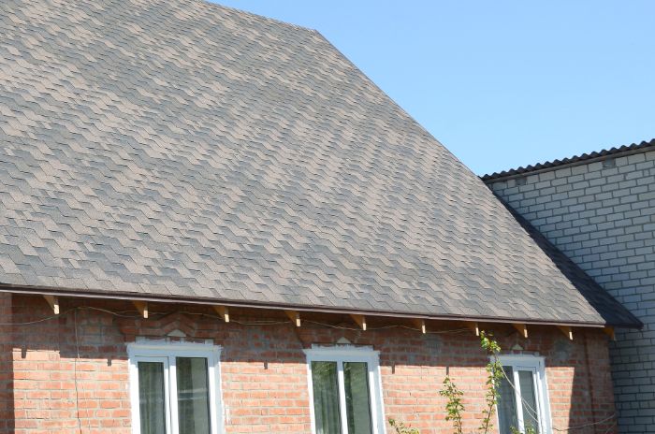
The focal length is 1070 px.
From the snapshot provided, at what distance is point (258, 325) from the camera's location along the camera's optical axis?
40.8ft

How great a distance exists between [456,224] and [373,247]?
2.69 m

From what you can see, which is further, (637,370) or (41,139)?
(637,370)

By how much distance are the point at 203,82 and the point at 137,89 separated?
1.68 metres

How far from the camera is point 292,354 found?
1277 centimetres

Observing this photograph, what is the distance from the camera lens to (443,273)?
15.1m

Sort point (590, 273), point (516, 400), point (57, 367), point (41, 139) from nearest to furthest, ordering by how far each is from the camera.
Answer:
point (57, 367), point (41, 139), point (516, 400), point (590, 273)

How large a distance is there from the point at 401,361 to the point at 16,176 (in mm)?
5515

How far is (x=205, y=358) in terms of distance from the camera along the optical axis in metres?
11.9

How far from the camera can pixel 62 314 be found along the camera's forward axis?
10.6 m

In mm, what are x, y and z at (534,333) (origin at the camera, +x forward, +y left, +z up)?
(16172, -3141, -1765)

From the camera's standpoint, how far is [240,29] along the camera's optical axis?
1978cm

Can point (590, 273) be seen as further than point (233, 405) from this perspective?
Yes

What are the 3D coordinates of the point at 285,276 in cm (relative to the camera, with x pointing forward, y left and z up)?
(1269, 50, -71)

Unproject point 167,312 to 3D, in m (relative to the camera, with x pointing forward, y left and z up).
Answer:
(11.59, 1.74, -1.04)

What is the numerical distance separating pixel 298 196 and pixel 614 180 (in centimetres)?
666

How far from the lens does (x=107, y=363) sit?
1093cm

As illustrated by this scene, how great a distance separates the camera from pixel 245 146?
1561 cm

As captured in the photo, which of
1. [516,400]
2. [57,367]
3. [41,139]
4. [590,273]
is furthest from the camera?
[590,273]

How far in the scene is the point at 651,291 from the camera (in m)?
17.9

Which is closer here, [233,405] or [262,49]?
[233,405]

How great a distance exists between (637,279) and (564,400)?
9.64 ft

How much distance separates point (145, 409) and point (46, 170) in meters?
2.93
